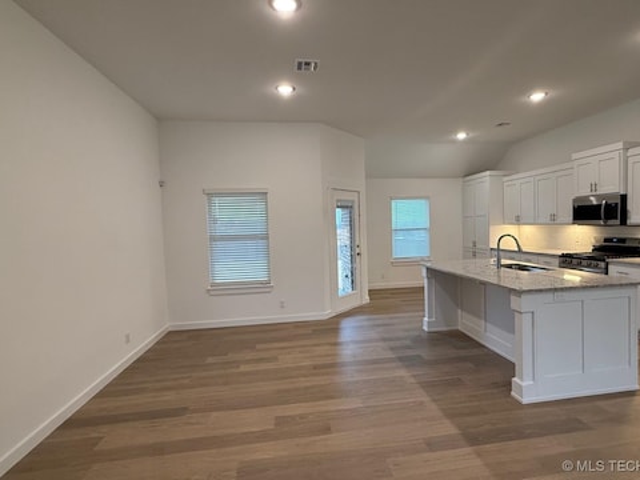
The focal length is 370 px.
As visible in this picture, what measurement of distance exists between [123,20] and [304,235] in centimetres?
335

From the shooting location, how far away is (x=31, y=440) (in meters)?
2.55

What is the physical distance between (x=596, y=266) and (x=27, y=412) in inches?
229

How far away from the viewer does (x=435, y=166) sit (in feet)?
25.1

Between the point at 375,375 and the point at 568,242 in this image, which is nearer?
the point at 375,375

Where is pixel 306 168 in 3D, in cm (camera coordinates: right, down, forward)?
(-19, -105, 542)

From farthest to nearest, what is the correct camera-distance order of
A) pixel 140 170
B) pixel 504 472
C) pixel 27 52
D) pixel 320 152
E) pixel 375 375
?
1. pixel 320 152
2. pixel 140 170
3. pixel 375 375
4. pixel 27 52
5. pixel 504 472

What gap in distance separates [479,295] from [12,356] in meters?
4.22

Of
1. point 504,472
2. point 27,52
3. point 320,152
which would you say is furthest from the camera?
point 320,152

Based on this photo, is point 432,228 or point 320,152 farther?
point 432,228

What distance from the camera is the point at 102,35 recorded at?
116 inches

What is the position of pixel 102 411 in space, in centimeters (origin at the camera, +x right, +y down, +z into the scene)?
(-173, 137, 305)

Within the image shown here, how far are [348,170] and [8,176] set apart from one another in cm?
446

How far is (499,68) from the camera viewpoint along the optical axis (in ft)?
11.6

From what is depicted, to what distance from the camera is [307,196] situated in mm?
5443

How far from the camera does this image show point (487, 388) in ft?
9.95

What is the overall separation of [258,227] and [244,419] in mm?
3053

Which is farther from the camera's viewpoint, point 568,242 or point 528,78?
point 568,242

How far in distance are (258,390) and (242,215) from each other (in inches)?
108

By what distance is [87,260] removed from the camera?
130 inches

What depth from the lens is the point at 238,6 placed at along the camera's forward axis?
2543 mm

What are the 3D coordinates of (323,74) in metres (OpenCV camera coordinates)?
(0.04, -1.65, 3.66)

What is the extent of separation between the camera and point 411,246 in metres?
8.15
